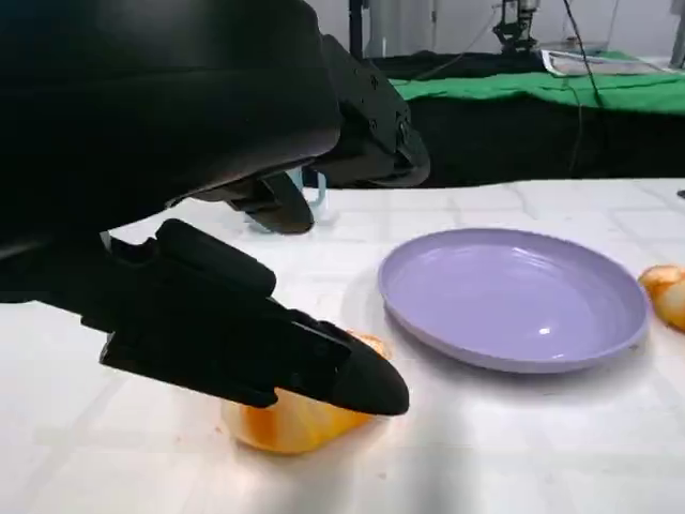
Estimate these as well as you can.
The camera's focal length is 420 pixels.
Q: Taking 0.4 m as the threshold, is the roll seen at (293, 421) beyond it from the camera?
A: no
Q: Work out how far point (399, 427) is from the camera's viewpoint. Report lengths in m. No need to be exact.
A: 0.24 m
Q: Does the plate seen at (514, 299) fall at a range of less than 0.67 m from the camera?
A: yes
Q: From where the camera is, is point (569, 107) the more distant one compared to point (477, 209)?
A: yes
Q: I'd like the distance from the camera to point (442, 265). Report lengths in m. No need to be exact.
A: 0.39 m
